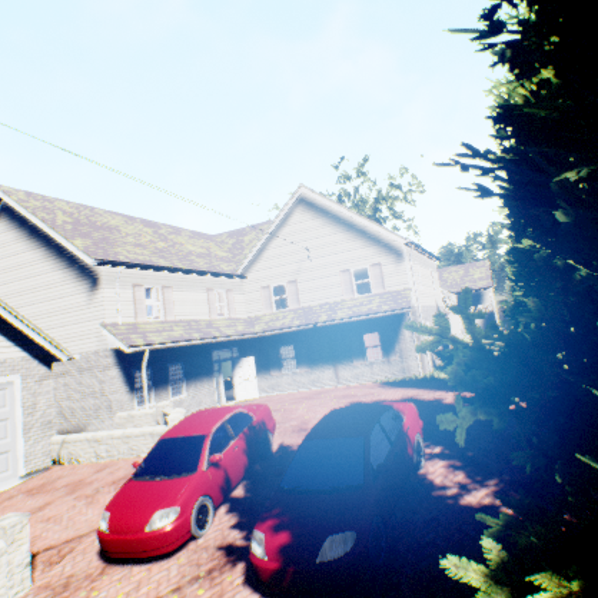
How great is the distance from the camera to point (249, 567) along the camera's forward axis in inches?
317

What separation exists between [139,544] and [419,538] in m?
4.92

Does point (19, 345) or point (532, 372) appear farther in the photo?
point (19, 345)

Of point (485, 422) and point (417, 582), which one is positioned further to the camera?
point (485, 422)

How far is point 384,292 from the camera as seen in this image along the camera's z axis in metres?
23.9

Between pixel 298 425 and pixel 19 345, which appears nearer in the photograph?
pixel 298 425

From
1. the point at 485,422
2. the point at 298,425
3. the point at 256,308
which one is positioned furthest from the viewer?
the point at 256,308

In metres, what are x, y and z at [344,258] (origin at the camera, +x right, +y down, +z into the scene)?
(2.56, -2.30, 24.92)

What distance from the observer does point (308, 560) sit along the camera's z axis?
6693 millimetres

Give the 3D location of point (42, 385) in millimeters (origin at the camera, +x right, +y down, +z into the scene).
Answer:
(-8265, 2736, 15957)

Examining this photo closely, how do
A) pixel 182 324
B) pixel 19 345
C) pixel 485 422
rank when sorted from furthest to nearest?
1. pixel 182 324
2. pixel 19 345
3. pixel 485 422

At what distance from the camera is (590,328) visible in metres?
2.78

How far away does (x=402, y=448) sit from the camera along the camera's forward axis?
8.89 m

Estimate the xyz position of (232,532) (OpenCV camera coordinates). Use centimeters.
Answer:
(-120, 438, 920)

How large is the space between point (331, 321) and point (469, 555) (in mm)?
17253

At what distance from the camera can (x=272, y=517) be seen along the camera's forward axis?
7.53 m

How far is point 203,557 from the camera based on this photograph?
8.67m

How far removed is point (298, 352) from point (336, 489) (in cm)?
1847

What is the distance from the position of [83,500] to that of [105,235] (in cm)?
1283

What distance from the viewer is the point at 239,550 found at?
8.61 m

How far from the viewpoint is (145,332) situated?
19.4m

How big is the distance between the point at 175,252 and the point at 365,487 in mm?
19653

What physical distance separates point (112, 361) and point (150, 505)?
34.6ft
